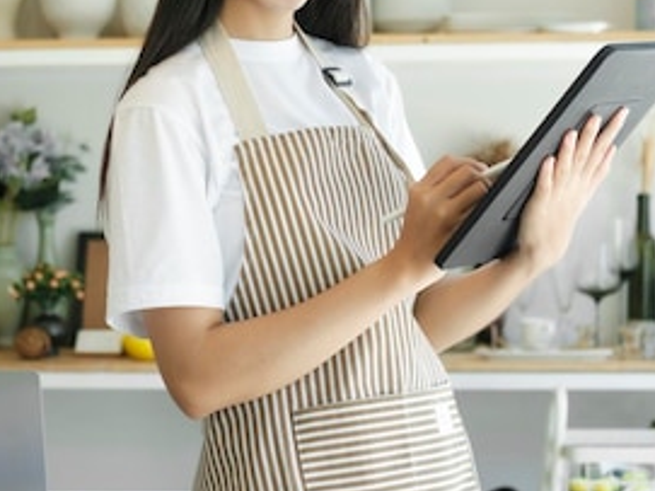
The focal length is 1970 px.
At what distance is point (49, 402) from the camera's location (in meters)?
4.86

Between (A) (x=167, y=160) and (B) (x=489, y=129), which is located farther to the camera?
(B) (x=489, y=129)

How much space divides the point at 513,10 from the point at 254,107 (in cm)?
269

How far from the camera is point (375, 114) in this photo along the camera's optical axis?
224 centimetres

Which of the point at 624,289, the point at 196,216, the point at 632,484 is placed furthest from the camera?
the point at 624,289

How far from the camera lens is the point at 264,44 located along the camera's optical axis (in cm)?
212

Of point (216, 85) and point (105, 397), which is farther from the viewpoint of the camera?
point (105, 397)

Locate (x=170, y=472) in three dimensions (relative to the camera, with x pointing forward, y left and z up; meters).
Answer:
(4.83, 0.39, -0.56)

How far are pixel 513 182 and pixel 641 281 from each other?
2.73m

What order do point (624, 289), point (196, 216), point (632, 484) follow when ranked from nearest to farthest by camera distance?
point (196, 216), point (632, 484), point (624, 289)

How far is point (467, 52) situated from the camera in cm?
430

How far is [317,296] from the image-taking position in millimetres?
1971

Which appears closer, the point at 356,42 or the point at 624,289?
the point at 356,42

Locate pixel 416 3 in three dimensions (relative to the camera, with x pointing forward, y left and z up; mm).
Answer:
(4437, -201, 544)

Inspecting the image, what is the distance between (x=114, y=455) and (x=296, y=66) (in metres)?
2.82

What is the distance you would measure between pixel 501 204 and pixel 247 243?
299 mm

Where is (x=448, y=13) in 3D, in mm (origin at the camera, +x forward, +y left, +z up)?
(4553, -279, 535)

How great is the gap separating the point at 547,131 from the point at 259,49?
0.39 metres

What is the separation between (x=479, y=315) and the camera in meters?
2.19

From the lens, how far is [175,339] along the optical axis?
6.46ft

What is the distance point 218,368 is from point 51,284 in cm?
259

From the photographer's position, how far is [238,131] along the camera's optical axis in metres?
2.06

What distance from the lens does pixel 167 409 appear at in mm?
4833
